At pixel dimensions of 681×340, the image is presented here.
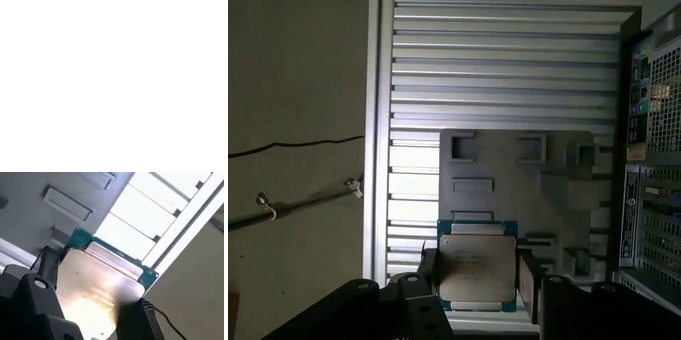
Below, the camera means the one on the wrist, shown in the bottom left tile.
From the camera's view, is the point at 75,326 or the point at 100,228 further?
the point at 100,228

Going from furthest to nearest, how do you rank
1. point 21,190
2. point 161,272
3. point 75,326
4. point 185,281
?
point 185,281 → point 161,272 → point 21,190 → point 75,326

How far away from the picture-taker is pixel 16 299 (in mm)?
101

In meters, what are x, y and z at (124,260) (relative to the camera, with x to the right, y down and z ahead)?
(0.005, 0.002, 0.140)

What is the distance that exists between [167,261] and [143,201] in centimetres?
8.9

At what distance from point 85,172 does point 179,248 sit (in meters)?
0.157

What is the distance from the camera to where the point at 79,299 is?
0.479ft

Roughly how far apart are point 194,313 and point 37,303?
1.480m

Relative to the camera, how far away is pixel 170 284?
1419 millimetres

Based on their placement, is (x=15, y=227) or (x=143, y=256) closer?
(x=15, y=227)

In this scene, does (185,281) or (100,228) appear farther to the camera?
(185,281)

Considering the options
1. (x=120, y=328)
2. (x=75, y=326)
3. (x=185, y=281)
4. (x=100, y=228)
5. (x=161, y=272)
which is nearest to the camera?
(x=75, y=326)

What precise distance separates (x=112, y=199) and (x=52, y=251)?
0.247 metres

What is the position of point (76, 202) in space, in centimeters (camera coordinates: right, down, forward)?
(-4.2, -6.0, 37.1)

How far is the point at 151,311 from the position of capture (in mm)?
147

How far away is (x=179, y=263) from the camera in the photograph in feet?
4.529

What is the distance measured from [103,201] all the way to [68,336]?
30.8cm

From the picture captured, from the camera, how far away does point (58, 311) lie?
0.096 metres

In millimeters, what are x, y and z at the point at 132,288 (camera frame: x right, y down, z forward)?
(9, 15, 146)

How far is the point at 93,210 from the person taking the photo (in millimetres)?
383

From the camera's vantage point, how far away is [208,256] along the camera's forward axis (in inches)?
54.25

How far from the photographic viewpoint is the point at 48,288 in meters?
0.106

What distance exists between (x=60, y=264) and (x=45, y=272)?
1.6cm
